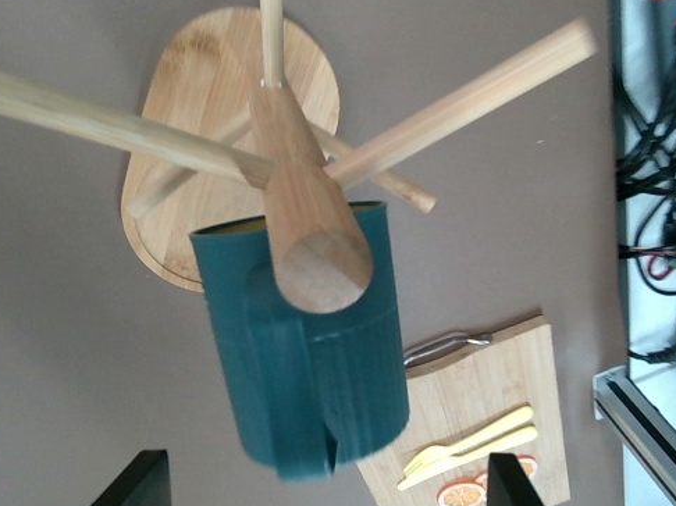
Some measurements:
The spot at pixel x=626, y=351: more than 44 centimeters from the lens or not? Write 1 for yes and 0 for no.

1

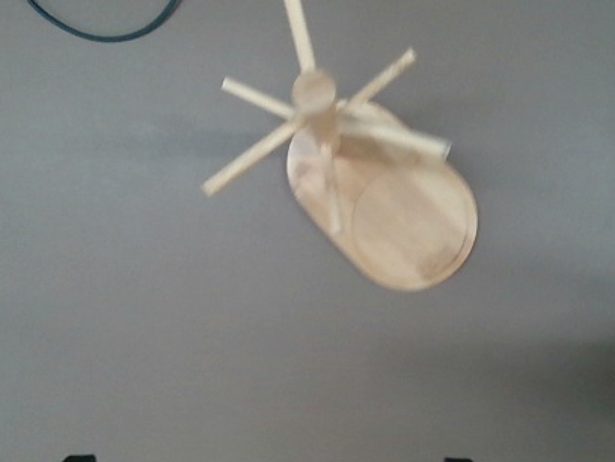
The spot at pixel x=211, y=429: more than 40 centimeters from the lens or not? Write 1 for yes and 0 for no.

1

